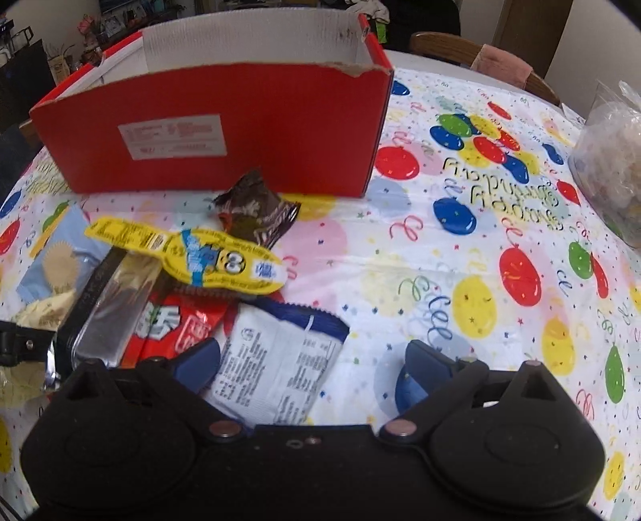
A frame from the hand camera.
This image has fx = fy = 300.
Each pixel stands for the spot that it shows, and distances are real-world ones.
<question>Judging from the image, how far is pixel (363, 226) from pixel (152, 327)?</question>
<answer>Around 15.1 centimeters</answer>
<question>Is pixel (156, 263) more than 20 centimeters from where the picture was taken? True or false?</question>
<answer>False</answer>
<question>I want the one farther from the camera, pixel (363, 226) or pixel (152, 327).</question>
<answer>Pixel (363, 226)</answer>
<question>How far from pixel (156, 263) is pixel (174, 434)?</question>
<answer>Around 12.1 centimeters</answer>
<question>How much extra depth does pixel (350, 206) have over pixel (174, 434)?</question>
<answer>Around 16.7 centimeters</answer>
<question>What distance separates pixel (436, 182) from pixel (350, 206)?</question>
<answer>Around 9.0 centimeters</answer>
